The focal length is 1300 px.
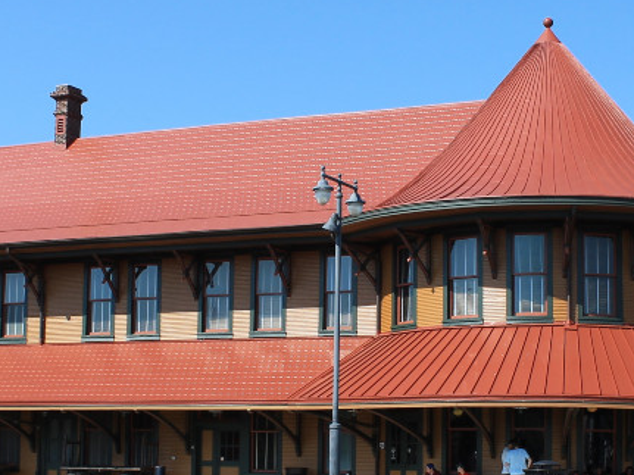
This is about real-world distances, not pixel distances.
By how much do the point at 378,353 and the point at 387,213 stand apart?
331cm

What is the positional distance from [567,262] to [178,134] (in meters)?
15.8

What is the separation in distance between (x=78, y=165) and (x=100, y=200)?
10.2 ft

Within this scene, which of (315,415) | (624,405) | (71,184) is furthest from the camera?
(71,184)

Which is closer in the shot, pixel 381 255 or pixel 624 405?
pixel 624 405

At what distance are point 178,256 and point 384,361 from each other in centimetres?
804

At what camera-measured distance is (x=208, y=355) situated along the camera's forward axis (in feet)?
113

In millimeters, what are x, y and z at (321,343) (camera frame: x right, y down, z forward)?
(114, 2725, 33435)

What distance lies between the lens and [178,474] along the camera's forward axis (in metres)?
34.4

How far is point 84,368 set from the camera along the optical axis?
1400 inches

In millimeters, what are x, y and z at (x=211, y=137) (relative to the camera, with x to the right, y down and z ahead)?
(-3253, -3063, 40409)

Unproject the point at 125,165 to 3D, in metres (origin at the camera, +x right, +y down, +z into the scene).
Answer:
(-5.92, -2.22, 40.69)

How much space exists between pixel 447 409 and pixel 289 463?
5.58m

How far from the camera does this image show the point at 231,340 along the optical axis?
114 ft

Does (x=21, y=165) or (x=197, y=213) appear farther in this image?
(x=21, y=165)

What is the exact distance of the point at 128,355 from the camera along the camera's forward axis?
35623mm

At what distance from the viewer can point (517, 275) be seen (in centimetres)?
2994

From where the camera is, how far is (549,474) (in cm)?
2041

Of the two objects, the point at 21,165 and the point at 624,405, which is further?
the point at 21,165

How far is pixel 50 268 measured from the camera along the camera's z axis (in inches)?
1494

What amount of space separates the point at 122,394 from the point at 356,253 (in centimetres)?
701

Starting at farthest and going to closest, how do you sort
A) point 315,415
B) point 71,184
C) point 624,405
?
point 71,184 → point 315,415 → point 624,405

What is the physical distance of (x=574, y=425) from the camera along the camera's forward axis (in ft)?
92.0
